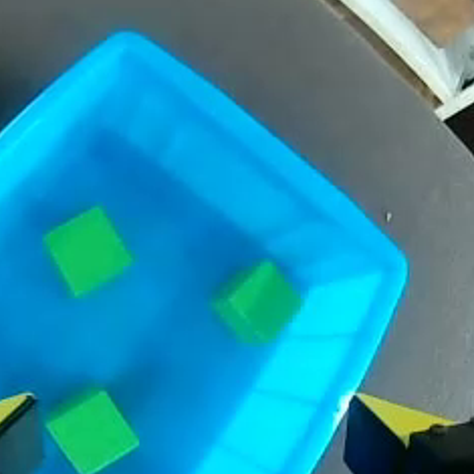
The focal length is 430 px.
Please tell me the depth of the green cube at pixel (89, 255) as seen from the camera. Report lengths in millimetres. 173 millimetres
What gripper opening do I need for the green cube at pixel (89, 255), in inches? 1 inch
